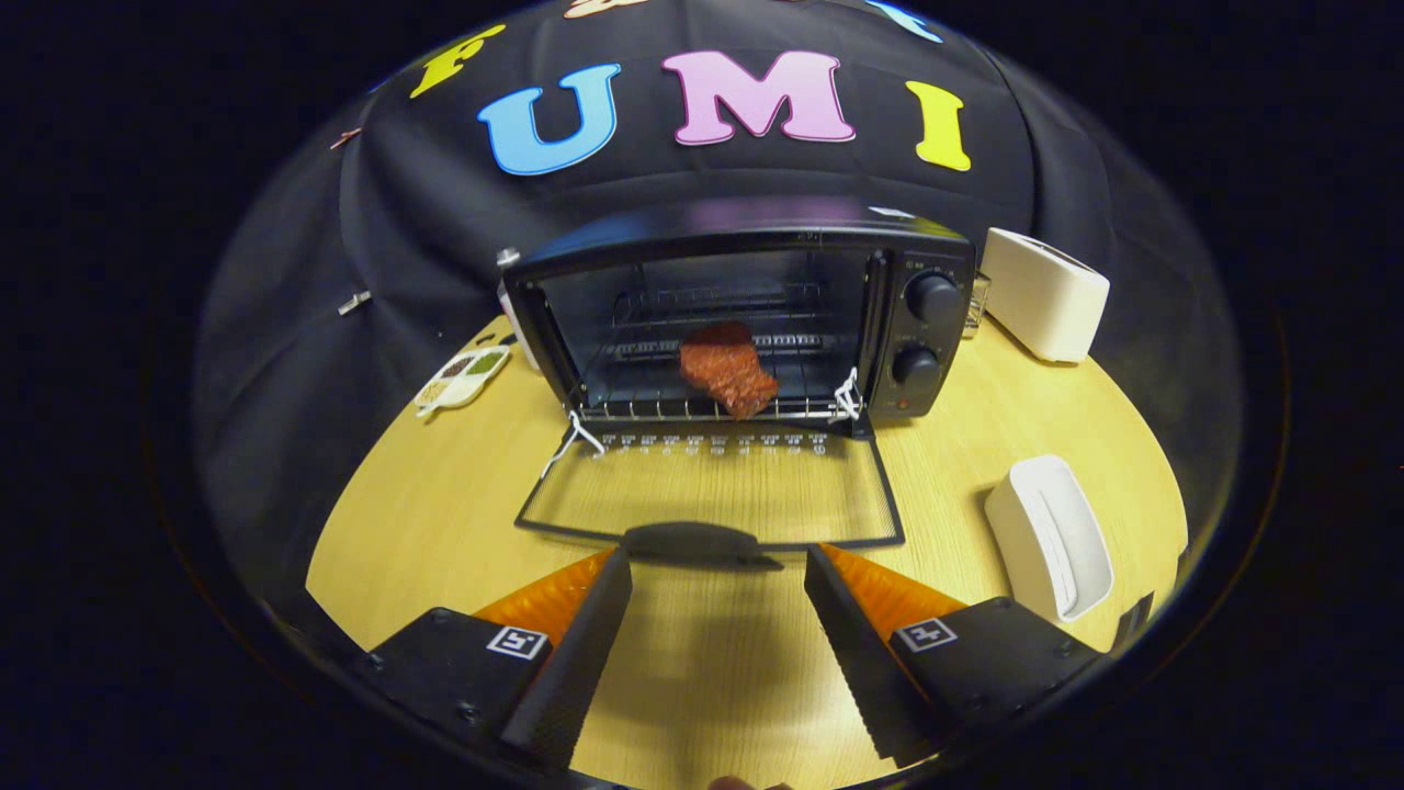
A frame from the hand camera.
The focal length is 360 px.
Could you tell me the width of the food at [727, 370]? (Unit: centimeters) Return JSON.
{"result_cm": 5.2}

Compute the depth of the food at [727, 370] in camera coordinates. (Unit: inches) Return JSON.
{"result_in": 10.1}

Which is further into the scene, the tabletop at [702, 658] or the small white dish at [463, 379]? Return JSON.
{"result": "small white dish"}

